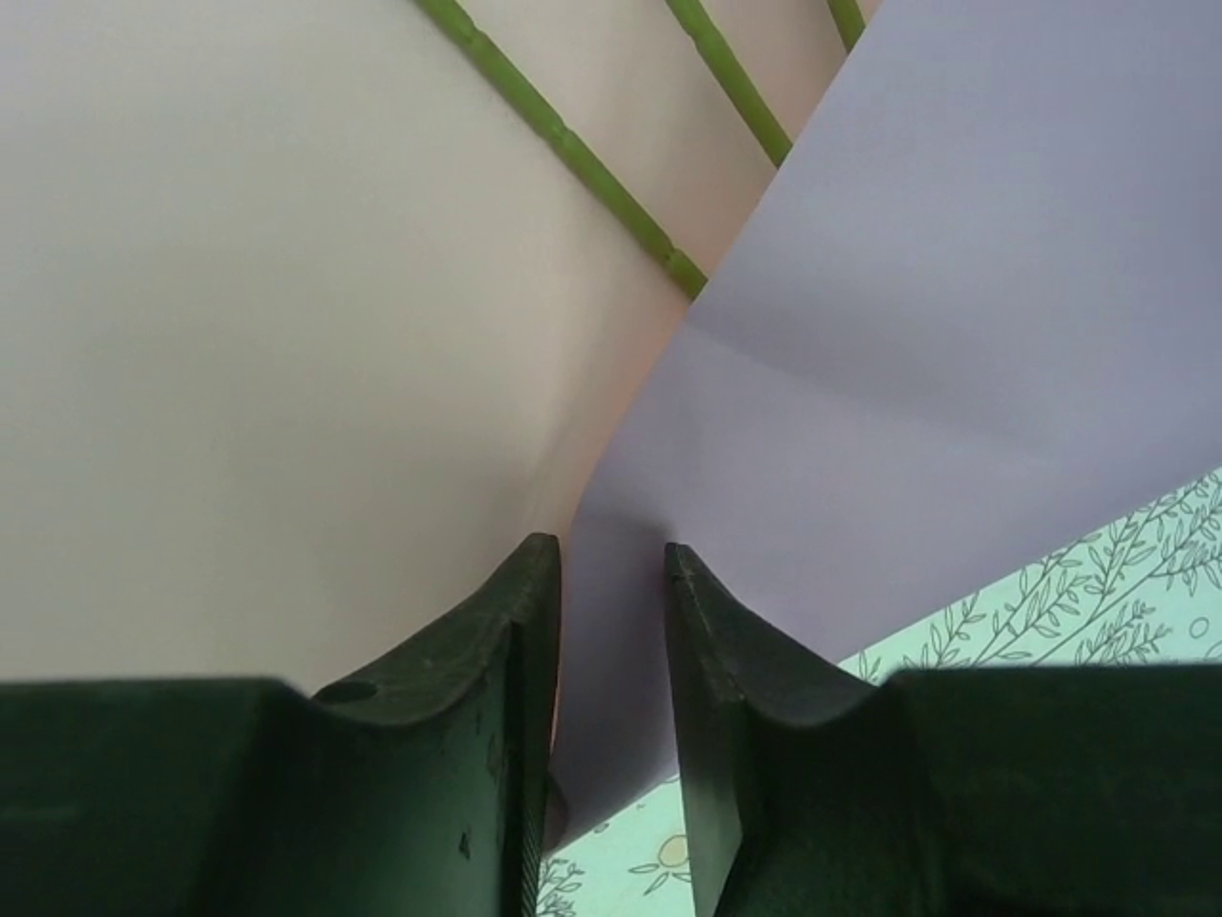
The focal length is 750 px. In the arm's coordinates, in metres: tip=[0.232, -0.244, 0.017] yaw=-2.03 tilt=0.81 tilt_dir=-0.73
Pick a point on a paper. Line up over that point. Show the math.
Paper: at (944, 363)
Going straight down, the gripper lands at: (605, 550)
Offset right in the picture ≈ 0.075 m
Offset up in the picture ≈ 0.038 m
Picture right, in the arm's axes = (cos(yaw), sin(yaw)) = (cos(-2.03), sin(-2.03)) = (-0.443, -0.896)
Picture up, in the arm's axes = (-sin(yaw), cos(yaw)) = (0.896, -0.443)
Move = offset right · picture right + offset up · picture up = 0.075 · (-0.443, -0.896) + 0.038 · (0.896, -0.443) = (0.001, -0.084) m
New position = tip + move = (0.232, -0.244) + (0.001, -0.084) = (0.233, -0.328) m
Distance to move = √(0.001² + (-0.084)²) = 0.084 m
Lined up to begin with (within 0.02 m)? 0.084 ≥ 0.02, so no
